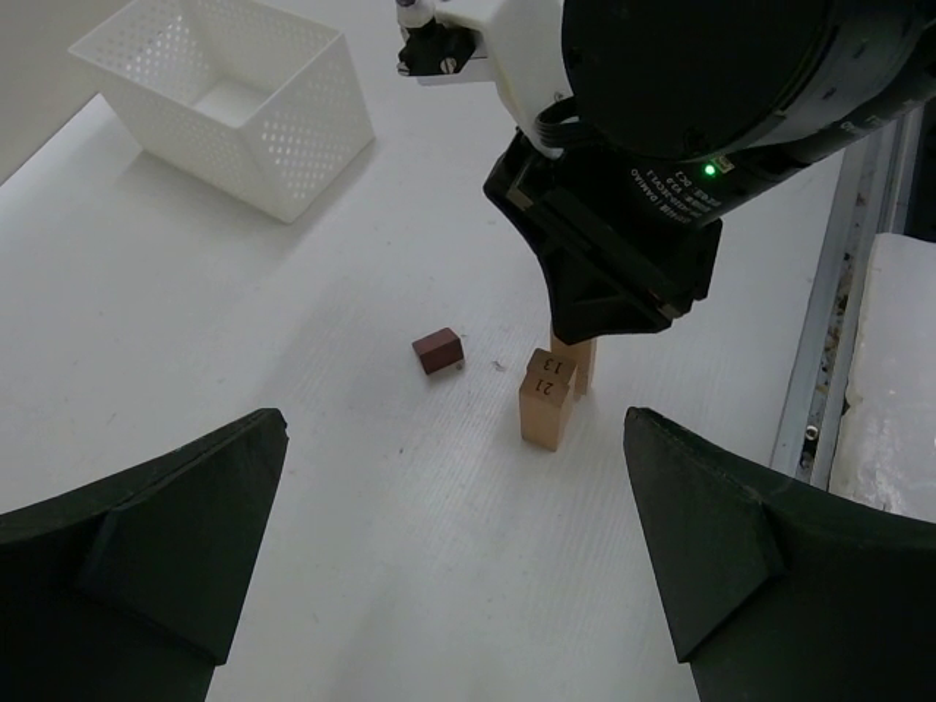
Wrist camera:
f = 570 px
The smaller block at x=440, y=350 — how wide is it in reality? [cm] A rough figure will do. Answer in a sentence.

A gripper closing on the smaller block at x=440, y=350 needs an opening of about 3 cm.

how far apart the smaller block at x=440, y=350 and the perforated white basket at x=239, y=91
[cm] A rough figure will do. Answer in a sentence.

distance from the smaller block at x=440, y=350 to the perforated white basket at x=239, y=91 is roughly 37 cm

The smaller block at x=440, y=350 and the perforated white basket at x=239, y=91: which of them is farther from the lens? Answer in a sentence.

Between the smaller block at x=440, y=350 and the perforated white basket at x=239, y=91, the one lying at greater depth is the perforated white basket.

